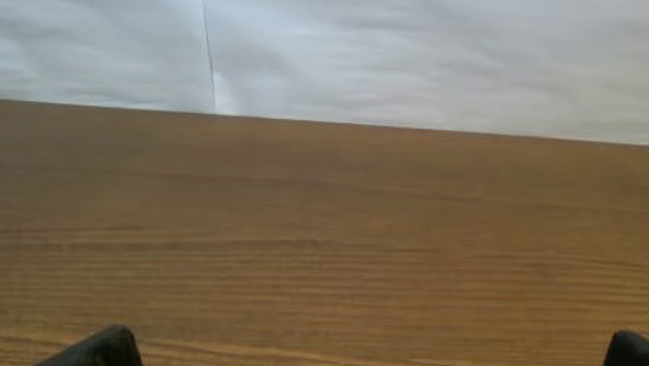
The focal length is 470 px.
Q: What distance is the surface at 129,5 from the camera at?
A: 617 mm
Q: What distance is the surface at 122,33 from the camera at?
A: 638 mm
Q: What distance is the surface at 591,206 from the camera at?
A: 466 mm
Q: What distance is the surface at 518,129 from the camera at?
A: 622 mm
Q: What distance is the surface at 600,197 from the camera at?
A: 481 mm
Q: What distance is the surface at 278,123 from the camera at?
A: 649 mm
